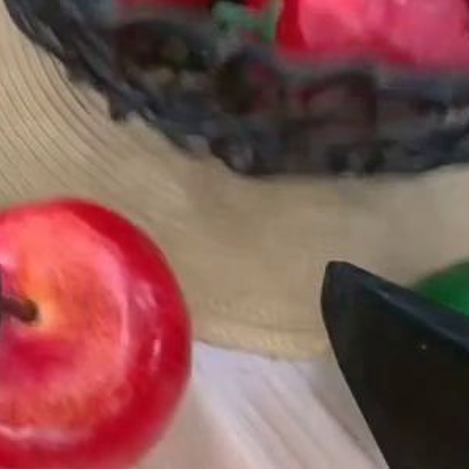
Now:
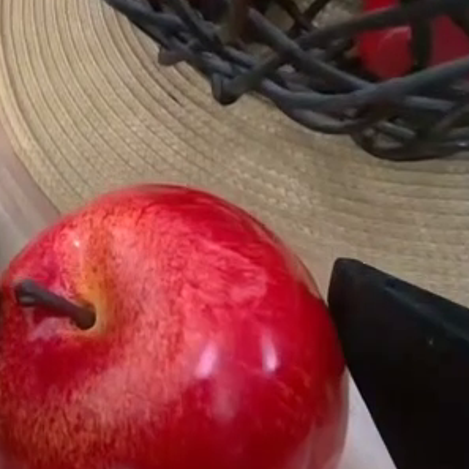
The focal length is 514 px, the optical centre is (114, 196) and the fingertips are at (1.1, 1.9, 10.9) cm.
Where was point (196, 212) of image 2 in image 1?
[107, 228]
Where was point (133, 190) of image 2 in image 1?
[54, 202]
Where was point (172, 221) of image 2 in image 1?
[91, 236]
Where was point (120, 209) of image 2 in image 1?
[48, 221]
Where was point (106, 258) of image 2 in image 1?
[42, 264]
